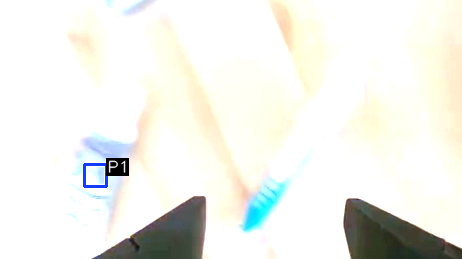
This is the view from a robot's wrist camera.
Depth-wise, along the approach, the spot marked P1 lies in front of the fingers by 1.9 inches.
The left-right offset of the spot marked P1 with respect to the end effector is 3.2 inches left.
